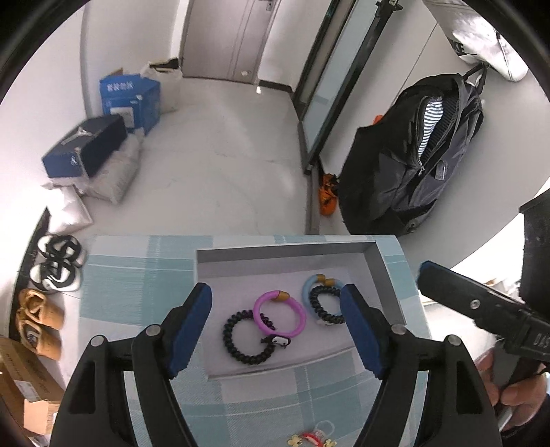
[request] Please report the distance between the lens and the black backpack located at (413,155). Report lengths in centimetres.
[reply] about 27.5 cm
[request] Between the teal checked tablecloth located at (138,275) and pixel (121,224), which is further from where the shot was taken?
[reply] pixel (121,224)
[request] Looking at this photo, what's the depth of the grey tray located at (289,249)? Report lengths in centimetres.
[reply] about 18.4 cm
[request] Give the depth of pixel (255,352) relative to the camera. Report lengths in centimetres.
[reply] about 17.3 cm
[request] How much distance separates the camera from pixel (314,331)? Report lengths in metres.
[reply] about 0.198 m
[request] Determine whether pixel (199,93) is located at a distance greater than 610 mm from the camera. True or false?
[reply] true
